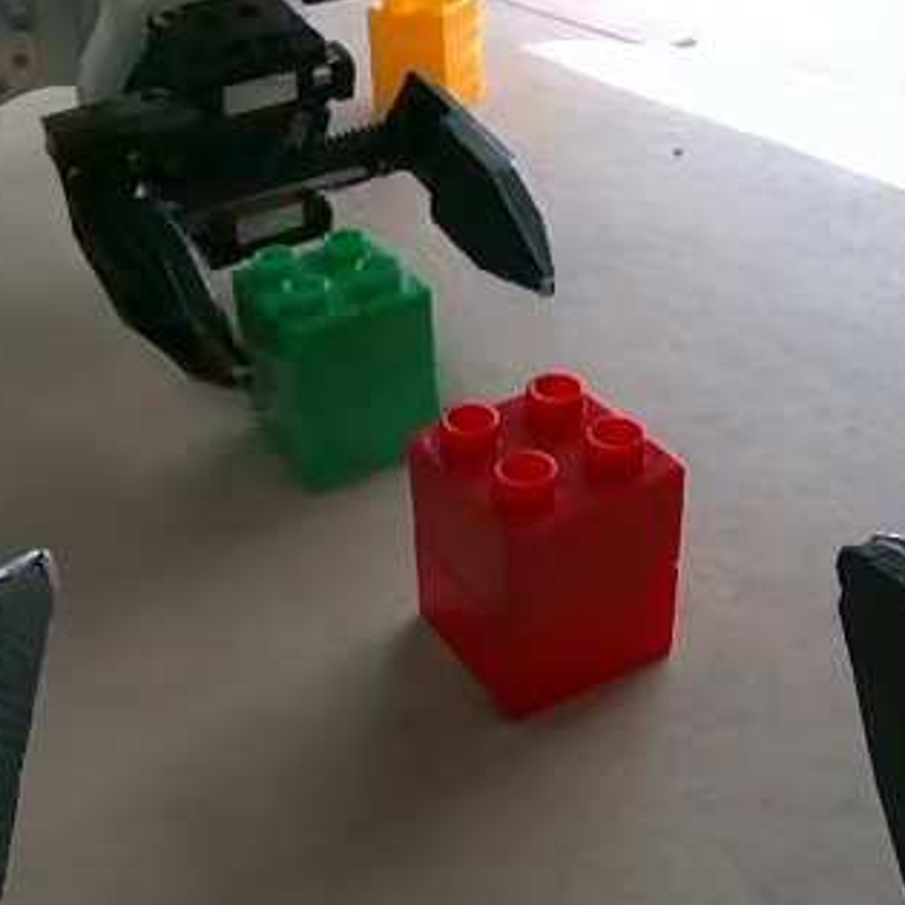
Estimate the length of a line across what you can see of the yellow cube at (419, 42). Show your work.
Actual span: about 4.0 cm
Opposite edges: (370, 46), (482, 38)
Apparent span = sqrt((482 - 370)^2 + (46 - 38)^2) = 112 px
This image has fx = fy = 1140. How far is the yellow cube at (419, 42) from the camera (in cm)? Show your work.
Distance = focal length * actual span / apparent span = 1140 * 4.0 / 112 = 40.7 cm
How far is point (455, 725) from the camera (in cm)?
17.5
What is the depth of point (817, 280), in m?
0.28
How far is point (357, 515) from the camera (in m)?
0.22
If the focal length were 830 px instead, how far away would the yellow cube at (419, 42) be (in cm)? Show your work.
Distance = focal length * actual span / apparent span = 830 * 4.0 / 112 = 29.6 cm
